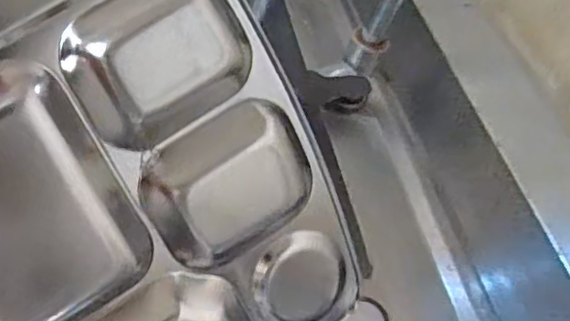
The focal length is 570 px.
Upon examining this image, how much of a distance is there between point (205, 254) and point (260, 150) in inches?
2.97

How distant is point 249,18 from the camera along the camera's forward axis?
365 millimetres

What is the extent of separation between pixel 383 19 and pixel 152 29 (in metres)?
0.39

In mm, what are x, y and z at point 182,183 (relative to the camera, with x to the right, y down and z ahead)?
(-65, 14, 351)

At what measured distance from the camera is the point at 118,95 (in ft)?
1.07

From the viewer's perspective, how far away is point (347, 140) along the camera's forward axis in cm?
70.0

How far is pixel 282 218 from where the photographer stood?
0.39 metres

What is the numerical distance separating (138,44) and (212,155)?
84 mm

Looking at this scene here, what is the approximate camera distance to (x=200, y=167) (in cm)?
35.4

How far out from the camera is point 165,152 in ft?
1.17

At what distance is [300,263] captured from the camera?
24.34 inches

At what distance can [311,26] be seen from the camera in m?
0.82

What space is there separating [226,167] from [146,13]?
105 millimetres

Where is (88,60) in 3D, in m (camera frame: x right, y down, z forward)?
(-0.114, -0.059, 0.315)

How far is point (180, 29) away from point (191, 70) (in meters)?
0.03

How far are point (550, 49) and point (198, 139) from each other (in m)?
0.41

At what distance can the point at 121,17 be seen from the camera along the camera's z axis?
0.32 metres

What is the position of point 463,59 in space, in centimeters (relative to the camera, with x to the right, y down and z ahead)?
(19.1, -11.6, 71.8)
